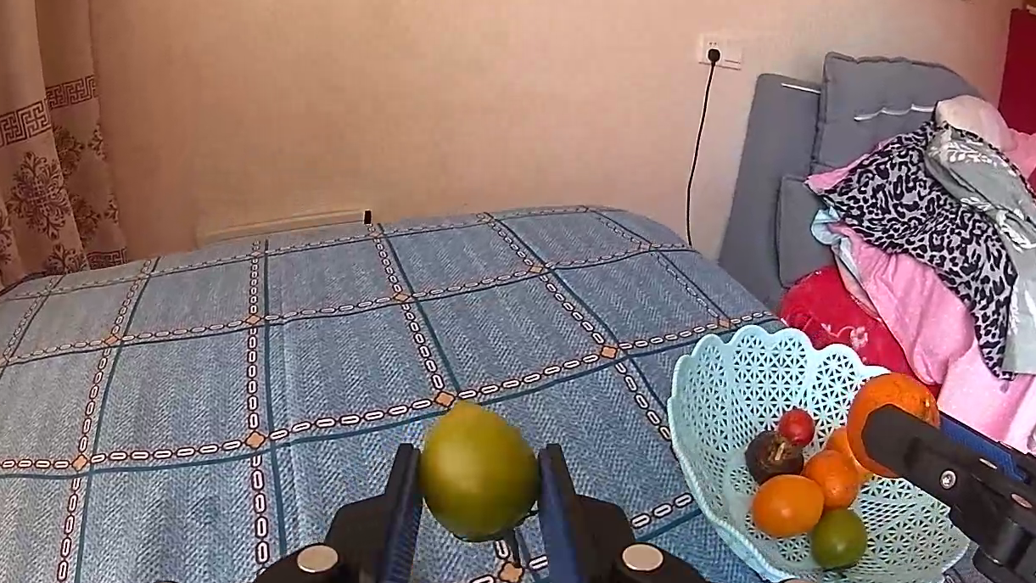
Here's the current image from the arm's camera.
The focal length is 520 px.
Does the orange at (789,503) miss out on being the less distant of it and the green tomato at (478,469) from the lens? Answer: yes
If something is placed just right of the orange at (789,503) in the picture, is it on the side of the orange at (789,503) that faces the green tomato at (478,469)? Answer: no
Suppose an object were set at the exact midpoint of the orange at (789,503) and the green tomato at (478,469). Would it show up left of the orange at (789,503) in the image? Answer: yes
